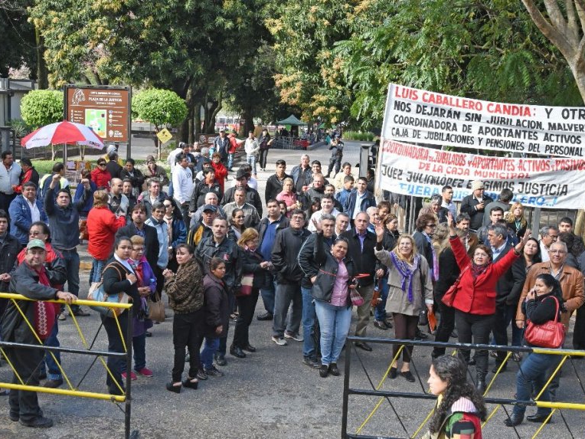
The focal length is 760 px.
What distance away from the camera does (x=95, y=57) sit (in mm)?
32780

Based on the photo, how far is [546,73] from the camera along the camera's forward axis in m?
16.5

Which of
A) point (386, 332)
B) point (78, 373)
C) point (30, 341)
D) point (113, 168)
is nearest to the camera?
point (30, 341)

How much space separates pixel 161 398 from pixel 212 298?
1082mm

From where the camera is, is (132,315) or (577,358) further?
(577,358)

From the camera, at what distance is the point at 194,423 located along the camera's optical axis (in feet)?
22.3

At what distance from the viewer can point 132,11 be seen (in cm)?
3135

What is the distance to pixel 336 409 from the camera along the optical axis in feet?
23.9

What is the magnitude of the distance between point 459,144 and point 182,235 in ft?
14.4

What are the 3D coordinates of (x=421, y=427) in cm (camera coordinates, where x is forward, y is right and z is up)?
(654, 111, -179)

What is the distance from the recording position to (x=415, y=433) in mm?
6426

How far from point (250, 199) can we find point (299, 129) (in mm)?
62738

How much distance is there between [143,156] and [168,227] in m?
26.3

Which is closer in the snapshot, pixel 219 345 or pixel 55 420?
pixel 55 420

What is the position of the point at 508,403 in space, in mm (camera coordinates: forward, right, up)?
(5990, 1706, -1454)

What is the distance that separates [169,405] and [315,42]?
20231 millimetres

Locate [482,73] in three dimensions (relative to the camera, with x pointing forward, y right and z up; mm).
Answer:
(14909, 3747, 2865)

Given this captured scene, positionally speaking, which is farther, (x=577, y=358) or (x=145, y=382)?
(x=577, y=358)

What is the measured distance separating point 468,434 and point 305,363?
4.30 metres

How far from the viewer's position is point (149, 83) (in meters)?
33.3

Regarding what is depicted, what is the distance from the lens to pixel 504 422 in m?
7.10

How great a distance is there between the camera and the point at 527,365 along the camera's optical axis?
267 inches

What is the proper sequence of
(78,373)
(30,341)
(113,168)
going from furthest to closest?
1. (113,168)
2. (78,373)
3. (30,341)
